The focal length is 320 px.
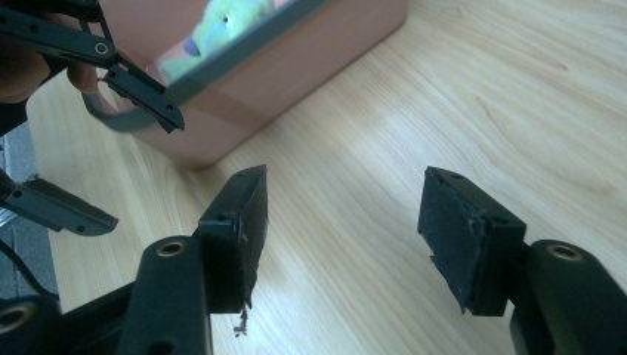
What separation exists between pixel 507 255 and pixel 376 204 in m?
0.150

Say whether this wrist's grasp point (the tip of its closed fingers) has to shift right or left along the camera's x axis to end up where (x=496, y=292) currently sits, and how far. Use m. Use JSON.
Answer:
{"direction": "right", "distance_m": 0.034}

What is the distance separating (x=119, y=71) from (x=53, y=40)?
2.5 centimetres

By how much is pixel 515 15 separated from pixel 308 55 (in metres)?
0.172

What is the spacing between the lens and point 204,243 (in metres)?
0.071

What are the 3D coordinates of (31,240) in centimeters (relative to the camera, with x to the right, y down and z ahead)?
(-101.3, 22.8, 115.0)

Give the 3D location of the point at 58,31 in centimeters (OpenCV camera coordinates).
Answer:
(-10.6, -6.1, 13.3)

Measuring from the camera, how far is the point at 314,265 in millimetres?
214

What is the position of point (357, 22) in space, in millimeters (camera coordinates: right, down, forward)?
(34, -119, 247)

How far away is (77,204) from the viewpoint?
14.9cm

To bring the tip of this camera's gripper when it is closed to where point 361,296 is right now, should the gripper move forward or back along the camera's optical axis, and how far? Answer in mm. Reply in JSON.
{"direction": "forward", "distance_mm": 85}

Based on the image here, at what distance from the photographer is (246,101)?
0.239 meters

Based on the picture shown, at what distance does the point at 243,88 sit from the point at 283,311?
0.506 ft

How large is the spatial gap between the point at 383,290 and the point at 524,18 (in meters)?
0.240

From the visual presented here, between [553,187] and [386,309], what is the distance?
0.127 m

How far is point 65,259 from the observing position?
271mm

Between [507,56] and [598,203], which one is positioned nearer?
[598,203]

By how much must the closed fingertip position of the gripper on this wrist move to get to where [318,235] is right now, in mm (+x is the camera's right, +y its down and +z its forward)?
(-5, 34, 109)

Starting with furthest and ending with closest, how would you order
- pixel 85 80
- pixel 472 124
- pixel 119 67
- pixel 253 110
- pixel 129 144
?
pixel 129 144
pixel 253 110
pixel 472 124
pixel 85 80
pixel 119 67

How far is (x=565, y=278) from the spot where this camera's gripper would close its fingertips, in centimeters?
6.7

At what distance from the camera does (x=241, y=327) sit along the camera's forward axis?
20.9cm

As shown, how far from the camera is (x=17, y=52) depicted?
159mm

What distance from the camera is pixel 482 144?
219 mm

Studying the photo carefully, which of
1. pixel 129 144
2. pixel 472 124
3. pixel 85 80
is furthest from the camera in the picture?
pixel 129 144

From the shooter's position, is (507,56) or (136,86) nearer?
(136,86)

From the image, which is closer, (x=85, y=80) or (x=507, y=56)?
(x=85, y=80)

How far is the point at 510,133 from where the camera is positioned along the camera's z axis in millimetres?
216
